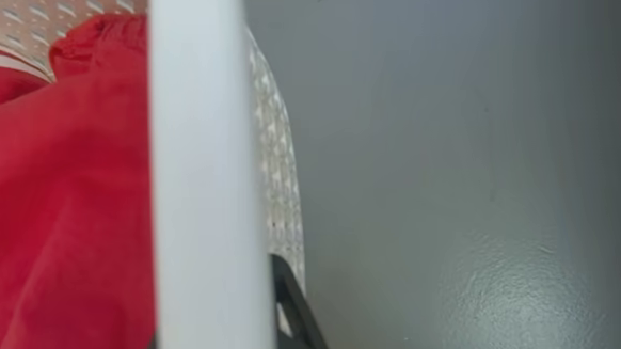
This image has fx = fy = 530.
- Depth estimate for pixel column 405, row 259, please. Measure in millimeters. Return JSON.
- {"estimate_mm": 234}
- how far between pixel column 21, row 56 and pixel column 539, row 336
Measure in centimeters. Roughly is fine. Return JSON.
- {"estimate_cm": 23}
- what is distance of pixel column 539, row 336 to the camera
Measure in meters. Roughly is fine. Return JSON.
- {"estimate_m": 0.22}
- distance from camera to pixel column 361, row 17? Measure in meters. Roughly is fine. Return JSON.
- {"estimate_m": 0.26}
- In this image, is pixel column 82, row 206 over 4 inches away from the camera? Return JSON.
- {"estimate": true}
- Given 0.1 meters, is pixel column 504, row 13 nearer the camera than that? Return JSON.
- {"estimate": false}
